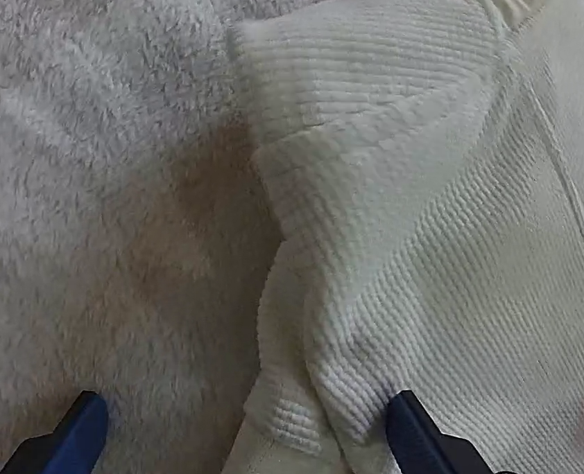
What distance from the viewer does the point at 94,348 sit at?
0.097 metres

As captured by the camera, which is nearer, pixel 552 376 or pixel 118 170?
pixel 118 170

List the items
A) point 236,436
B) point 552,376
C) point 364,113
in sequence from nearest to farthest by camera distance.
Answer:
point 364,113 < point 236,436 < point 552,376

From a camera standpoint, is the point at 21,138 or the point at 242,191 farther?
the point at 242,191

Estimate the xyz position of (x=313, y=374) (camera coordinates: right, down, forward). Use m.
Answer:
(0.005, 0.032, 0.096)

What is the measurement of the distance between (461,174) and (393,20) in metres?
0.049

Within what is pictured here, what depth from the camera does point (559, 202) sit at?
0.135m

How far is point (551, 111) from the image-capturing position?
0.441 ft

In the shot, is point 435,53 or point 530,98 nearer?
point 435,53

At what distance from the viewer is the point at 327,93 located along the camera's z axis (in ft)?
0.282

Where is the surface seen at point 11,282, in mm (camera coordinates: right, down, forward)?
(-70, 10, 89)

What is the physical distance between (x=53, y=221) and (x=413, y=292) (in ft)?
0.322

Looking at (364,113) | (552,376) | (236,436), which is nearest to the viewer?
(364,113)

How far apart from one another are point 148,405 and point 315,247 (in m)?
0.061

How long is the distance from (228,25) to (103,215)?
0.071m

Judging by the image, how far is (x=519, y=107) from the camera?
12.7 cm

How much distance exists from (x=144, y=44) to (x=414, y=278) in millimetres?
102

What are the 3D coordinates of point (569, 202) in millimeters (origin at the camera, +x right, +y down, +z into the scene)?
(106, -16, 137)

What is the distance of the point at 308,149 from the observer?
0.279 ft

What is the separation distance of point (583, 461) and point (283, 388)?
0.156m

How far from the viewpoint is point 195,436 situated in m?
0.106

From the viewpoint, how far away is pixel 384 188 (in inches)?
3.72

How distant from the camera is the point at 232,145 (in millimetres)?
120
